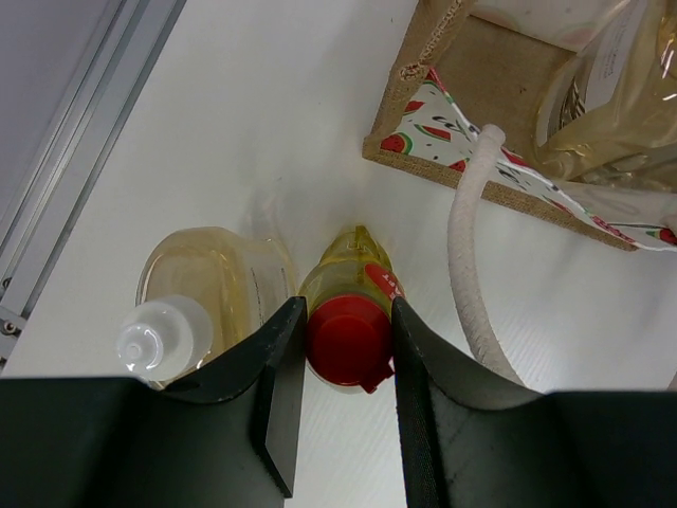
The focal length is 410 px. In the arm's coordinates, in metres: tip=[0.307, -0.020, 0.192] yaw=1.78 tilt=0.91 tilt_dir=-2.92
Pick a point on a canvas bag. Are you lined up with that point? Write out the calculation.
Canvas bag: pixel (494, 69)
Spot straight below the gripper: (346, 307)
Error right in the image ≈ 0.109 m
Error up in the image ≈ 0.167 m
Image right, in the arm's axes = (cos(yaw), sin(yaw)) = (cos(1.78), sin(1.78)) = (-0.208, 0.978)
Image up, in the arm's axes = (-sin(yaw), cos(yaw)) = (-0.978, -0.208)
Move = error right * image right + error up * image up = 0.109 * (-0.208, 0.978) + 0.167 * (-0.978, -0.208) = (-0.186, 0.072) m
Target = tip + move = (0.307, -0.020) + (-0.186, 0.072) = (0.121, 0.052) m
Length of the move = sqrt((-0.186)^2 + 0.072^2) = 0.199 m
Lined up (within 0.02 m)? 0.199 >= 0.02, so no
